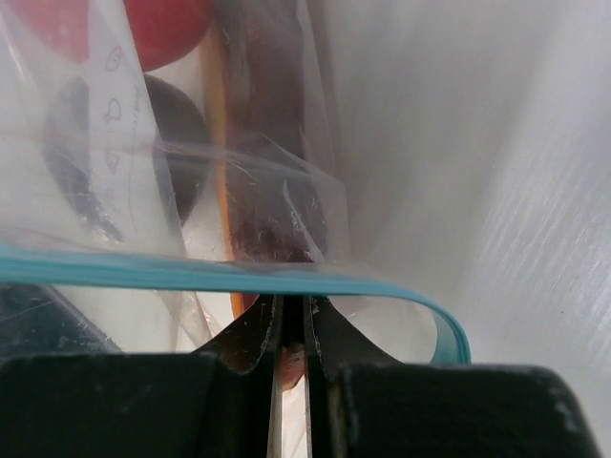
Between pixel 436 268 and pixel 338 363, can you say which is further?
pixel 436 268

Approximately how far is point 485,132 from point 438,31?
0.150 feet

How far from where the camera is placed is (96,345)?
13.32 inches

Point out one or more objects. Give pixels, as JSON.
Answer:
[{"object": "blue zip strip", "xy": [190, 275]}]

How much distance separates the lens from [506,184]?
14.5 centimetres

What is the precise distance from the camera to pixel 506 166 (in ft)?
0.47

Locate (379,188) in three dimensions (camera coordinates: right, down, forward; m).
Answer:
(0.034, -0.020, 0.174)

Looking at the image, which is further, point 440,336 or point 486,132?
point 440,336

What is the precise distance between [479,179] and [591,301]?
6.0 centimetres

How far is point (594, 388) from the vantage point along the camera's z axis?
13.8 centimetres

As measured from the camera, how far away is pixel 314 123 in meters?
0.19

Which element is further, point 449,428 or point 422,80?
point 422,80

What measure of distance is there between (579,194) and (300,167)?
0.12m

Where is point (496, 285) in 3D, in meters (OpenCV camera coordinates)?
(0.078, 0.022, 0.152)

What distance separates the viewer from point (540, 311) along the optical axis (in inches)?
5.67

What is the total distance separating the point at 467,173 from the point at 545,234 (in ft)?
0.12

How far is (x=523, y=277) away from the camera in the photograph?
14.6cm

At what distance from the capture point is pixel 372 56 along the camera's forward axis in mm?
168
